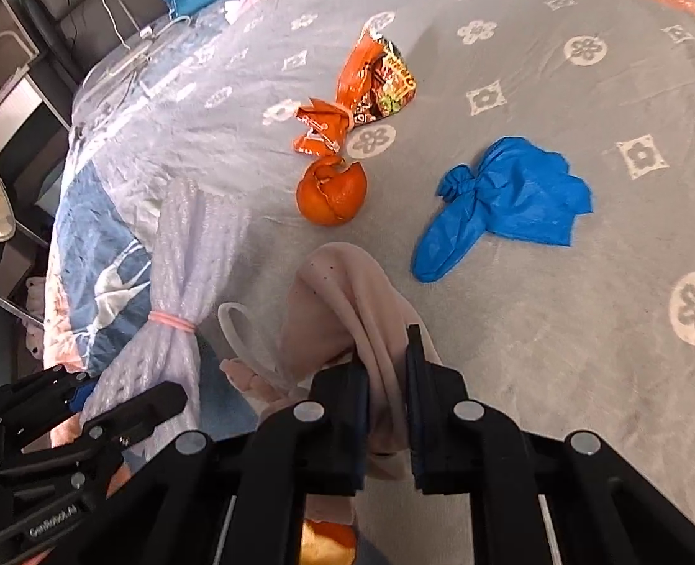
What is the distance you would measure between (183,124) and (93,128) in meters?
0.521

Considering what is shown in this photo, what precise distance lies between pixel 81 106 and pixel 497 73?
1.377 meters

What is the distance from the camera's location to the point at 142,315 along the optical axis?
323 millimetres

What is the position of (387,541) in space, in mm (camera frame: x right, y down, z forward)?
(17, 139, 169)

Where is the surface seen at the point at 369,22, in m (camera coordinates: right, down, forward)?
(0.023, -0.352, 0.433)

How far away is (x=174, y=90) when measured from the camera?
0.618 m

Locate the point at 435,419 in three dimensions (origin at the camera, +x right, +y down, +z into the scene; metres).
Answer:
(0.019, 0.032, 0.082)

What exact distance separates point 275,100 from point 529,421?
1.414 ft

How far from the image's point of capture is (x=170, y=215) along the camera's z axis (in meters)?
0.191

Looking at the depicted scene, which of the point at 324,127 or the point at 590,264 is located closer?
the point at 590,264

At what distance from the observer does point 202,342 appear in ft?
0.927

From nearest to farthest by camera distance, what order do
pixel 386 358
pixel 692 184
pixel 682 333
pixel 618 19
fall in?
pixel 386 358 → pixel 682 333 → pixel 692 184 → pixel 618 19

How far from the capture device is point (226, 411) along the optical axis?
0.242 meters

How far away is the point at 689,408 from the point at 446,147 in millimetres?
260

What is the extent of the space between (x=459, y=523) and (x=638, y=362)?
12.8 cm

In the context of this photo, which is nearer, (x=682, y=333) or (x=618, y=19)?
(x=682, y=333)

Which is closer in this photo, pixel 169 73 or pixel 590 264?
pixel 590 264

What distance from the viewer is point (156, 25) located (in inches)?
47.34

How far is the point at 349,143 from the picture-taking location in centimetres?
33.5

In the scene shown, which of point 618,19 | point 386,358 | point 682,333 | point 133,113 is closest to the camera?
point 386,358

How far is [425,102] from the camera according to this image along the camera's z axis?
326mm

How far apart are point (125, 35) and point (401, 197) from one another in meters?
1.779

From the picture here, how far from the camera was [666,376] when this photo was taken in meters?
0.150
